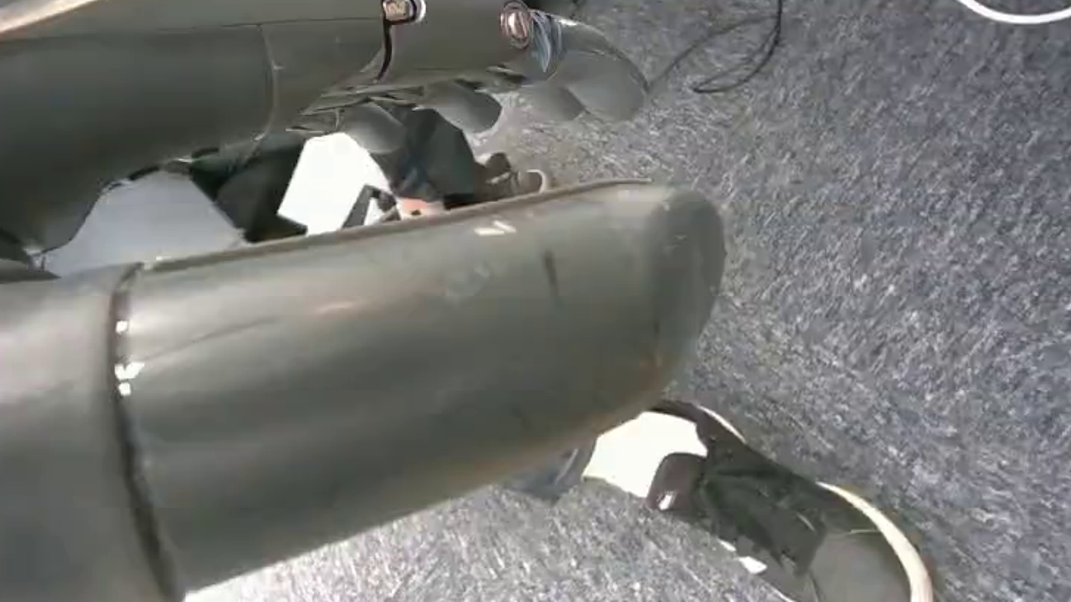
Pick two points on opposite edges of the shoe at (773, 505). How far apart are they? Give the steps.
Real size: about 8.4 cm
Endpoints: (741, 561), (792, 472)
Size in the image = sqrt((792 - 741)^2 + (561 - 472)^2) = 103 px
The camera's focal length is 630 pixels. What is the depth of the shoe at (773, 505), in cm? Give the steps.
Depth = focal length * real size / size in the image = 630 * 8.4 / 103 = 51.4 cm
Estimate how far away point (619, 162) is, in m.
0.90
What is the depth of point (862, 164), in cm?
63.6
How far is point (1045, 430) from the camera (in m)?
0.46
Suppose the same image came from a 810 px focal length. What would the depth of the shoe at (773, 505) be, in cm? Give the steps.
Depth = focal length * real size / size in the image = 810 * 8.4 / 103 = 66.1 cm
